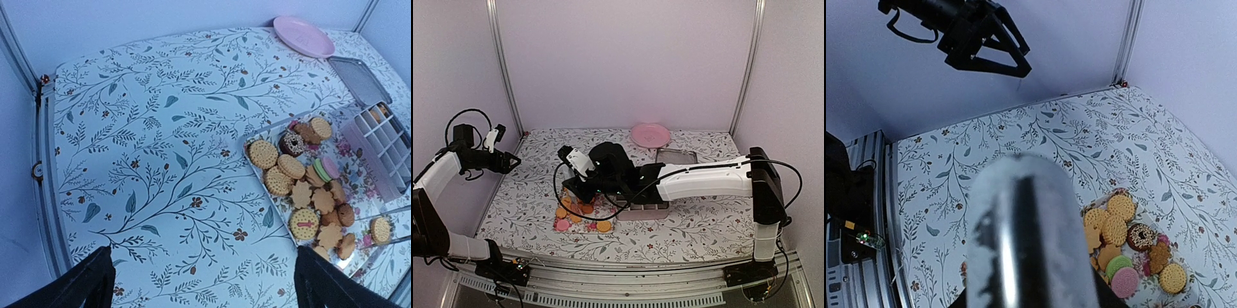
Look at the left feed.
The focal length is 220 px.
Is the gripper more to the left than the floral tray at (356, 170) is? Answer in JSON.
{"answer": true}
how far is the floral tray at (356, 170) in front of gripper along the direction its pointing
I need it in millimetres. Answer in JSON.
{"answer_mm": 237}
